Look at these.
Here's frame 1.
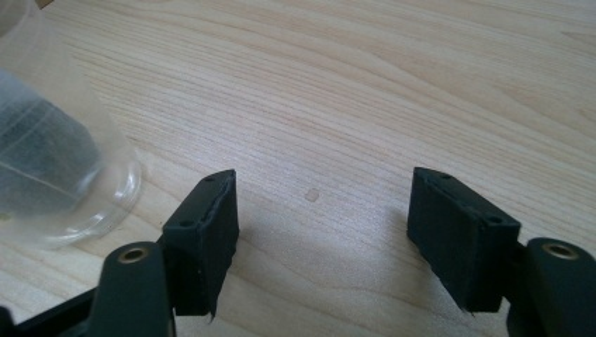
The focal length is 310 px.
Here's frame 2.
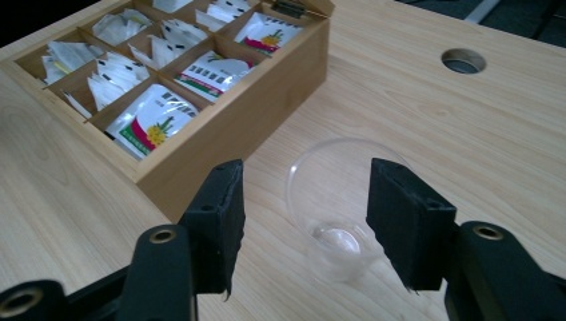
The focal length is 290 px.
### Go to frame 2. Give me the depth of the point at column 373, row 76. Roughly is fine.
approx. 0.34 m

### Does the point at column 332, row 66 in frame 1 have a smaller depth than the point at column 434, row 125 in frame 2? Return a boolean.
true

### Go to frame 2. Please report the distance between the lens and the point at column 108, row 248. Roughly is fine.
approx. 0.24 m

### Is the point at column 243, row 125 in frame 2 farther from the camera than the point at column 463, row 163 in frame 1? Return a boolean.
true

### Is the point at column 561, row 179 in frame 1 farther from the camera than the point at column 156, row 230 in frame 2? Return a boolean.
true

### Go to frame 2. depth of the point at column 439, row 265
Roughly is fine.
approx. 0.07 m

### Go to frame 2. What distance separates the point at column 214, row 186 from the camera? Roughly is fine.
approx. 0.08 m

